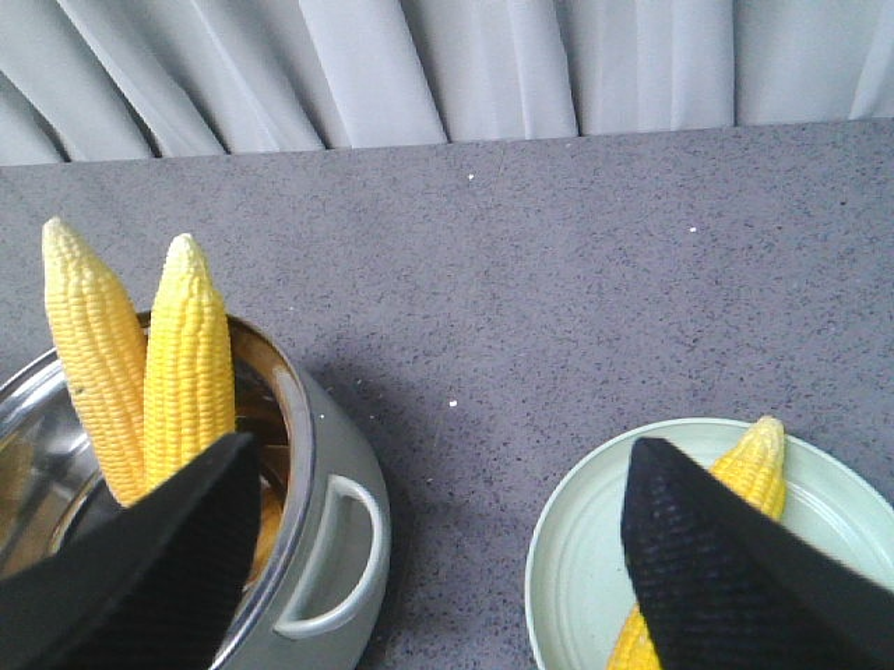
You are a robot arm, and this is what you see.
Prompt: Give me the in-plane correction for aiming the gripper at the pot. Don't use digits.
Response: Sixty millimetres left, then one hundred sixty-seven millimetres down.

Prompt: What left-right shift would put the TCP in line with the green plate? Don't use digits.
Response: Seventy-four millimetres right.

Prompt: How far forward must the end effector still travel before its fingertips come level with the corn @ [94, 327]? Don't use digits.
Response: Two hundred thirty-five millimetres.

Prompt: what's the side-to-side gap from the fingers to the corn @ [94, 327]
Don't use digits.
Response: One hundred seventy-nine millimetres left.

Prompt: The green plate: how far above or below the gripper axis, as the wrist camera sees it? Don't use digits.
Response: Two hundred eight millimetres down.

